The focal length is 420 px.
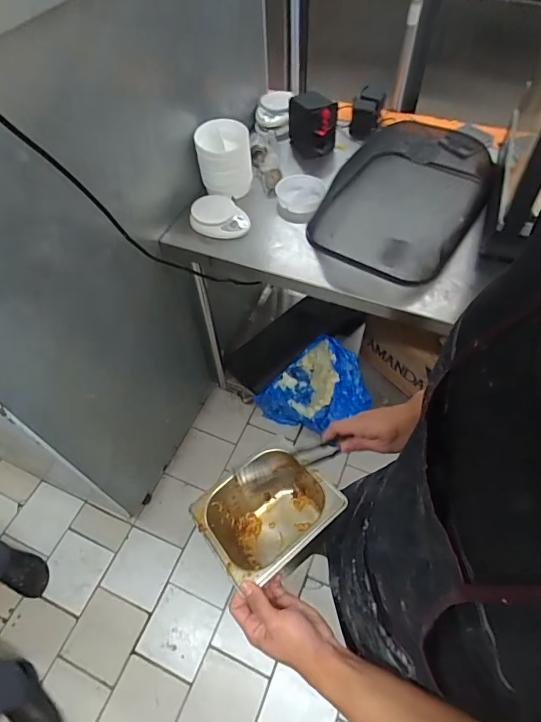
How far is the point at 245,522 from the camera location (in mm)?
665

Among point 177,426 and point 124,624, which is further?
point 177,426

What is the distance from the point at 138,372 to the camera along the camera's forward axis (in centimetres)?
123.1

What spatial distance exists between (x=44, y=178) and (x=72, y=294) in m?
0.241

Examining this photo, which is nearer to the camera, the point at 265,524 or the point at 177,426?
the point at 265,524

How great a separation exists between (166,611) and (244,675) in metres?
0.288

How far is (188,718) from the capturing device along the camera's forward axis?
3.802 ft

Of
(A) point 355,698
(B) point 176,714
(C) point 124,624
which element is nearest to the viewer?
(A) point 355,698

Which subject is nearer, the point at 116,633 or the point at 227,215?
the point at 227,215

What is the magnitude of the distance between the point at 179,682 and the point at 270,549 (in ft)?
2.872

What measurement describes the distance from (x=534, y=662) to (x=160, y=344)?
3.777 feet

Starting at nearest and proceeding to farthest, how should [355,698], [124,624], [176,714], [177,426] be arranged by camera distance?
[355,698] → [176,714] → [124,624] → [177,426]

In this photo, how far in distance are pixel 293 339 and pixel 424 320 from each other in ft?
2.415

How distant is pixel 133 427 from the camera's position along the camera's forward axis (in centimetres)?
132.0

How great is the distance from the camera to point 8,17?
52.1 centimetres

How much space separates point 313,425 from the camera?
1.453 meters

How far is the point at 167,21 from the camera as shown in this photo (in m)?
0.817

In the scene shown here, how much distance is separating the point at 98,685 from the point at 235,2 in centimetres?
183.5

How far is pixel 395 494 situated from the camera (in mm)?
433

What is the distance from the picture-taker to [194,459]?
1.538 m

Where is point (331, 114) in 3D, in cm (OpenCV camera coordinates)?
(15.5, -62.6, 107.7)

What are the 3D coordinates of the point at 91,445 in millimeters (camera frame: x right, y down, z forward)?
(-506, 238, 1196)

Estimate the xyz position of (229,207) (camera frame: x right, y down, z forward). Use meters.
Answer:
(-0.099, -0.368, 1.018)
